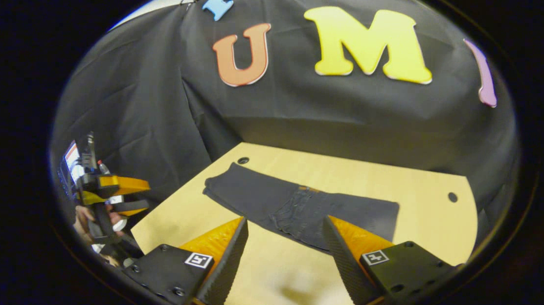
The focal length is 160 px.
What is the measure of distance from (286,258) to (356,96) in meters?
0.54

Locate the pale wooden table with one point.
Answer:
[424,210]

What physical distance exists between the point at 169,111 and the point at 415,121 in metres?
1.17

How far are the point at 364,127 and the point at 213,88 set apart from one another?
0.72 meters

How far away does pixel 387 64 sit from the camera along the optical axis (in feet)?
0.96

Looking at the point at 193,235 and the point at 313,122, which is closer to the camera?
the point at 193,235

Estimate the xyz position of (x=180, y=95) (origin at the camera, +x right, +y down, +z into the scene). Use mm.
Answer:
(-550, -384, 761)

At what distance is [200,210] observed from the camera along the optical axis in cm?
44.3

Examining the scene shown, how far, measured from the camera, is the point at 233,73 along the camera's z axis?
2.050 ft

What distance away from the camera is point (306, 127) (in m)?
0.58

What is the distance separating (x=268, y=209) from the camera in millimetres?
396

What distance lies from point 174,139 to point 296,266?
954mm

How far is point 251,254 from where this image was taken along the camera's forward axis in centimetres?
29.4

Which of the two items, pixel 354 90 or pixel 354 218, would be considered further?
pixel 354 90

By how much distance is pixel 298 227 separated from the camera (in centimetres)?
31.4

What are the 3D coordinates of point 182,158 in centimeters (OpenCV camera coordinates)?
(-57.4, 3.9, 88.6)

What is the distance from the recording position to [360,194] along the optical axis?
1.319 ft
